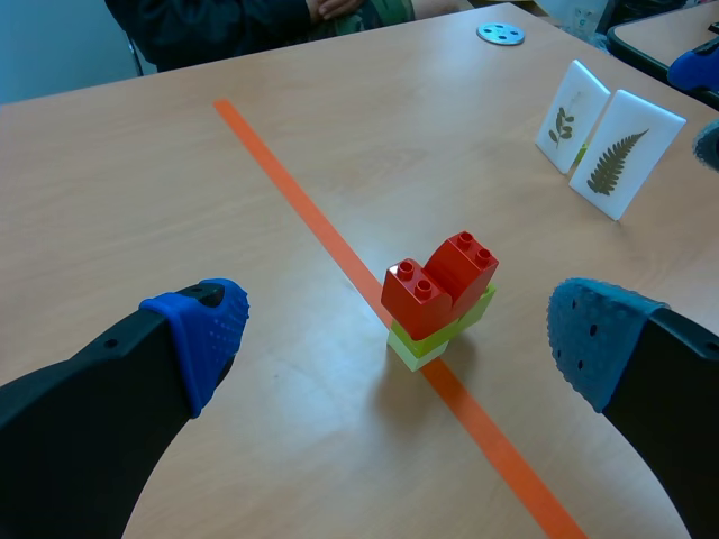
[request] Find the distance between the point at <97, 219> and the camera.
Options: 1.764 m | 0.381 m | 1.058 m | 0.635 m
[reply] 0.381 m
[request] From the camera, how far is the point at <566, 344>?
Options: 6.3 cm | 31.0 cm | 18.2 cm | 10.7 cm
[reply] 10.7 cm
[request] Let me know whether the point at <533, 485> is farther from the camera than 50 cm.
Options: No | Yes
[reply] No
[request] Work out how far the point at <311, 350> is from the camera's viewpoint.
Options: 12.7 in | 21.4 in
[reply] 12.7 in
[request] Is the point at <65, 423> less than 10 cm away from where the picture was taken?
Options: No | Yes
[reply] Yes
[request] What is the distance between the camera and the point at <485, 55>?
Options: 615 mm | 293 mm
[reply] 615 mm
